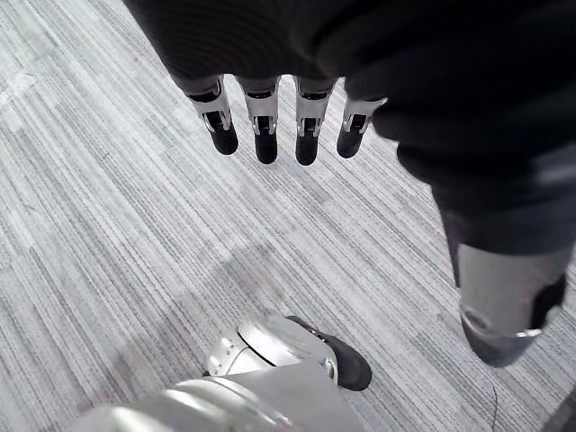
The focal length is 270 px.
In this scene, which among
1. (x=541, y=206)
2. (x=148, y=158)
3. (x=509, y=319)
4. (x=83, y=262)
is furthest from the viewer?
(x=148, y=158)

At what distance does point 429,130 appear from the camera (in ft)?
0.21

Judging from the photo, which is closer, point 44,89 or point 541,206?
point 541,206

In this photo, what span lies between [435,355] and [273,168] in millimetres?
501

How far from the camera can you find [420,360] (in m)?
0.51

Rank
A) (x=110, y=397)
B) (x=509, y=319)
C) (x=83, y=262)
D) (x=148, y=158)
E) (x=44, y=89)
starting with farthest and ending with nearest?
(x=44, y=89) → (x=148, y=158) → (x=83, y=262) → (x=110, y=397) → (x=509, y=319)

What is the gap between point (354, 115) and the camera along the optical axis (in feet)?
0.47

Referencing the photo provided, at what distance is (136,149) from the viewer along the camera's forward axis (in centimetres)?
64.8

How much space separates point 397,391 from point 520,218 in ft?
1.80

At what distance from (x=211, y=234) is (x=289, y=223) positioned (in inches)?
6.57

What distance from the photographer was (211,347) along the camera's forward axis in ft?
1.71

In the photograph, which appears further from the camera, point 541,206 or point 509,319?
point 509,319

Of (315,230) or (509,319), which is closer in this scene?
(509,319)

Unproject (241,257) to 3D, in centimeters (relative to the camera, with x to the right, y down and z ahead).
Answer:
(-11.4, 7.1, 56.8)

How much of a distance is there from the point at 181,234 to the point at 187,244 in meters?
0.03

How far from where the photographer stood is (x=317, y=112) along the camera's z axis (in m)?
0.15

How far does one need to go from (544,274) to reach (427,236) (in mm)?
557

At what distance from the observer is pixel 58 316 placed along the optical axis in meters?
0.54

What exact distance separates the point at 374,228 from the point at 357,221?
39 millimetres

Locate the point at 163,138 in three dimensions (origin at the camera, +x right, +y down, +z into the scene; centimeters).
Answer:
(-31.9, -20.6, 65.6)

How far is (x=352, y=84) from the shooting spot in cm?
6.9

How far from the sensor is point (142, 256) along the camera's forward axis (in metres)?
0.57

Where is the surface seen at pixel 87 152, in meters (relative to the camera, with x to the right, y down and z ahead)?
(-0.497, -0.170, 0.651)
